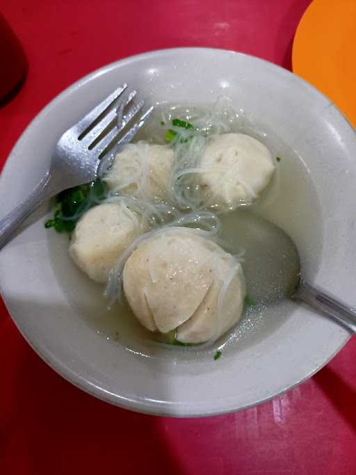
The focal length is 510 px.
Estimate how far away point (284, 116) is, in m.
0.254
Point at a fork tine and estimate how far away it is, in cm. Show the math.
Pixel: (121, 144)
Opposite edges: (97, 175), (153, 106)
Size in the image = √((153 − 97)² + (175 − 106)²) = 89 px
Real size ≈ 4.4 cm
Distance from the camera = focal length × real size / size in the image = 510 × 4.4 / 89 = 25.2 cm
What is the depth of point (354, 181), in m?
0.223
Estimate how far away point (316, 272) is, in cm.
21.7
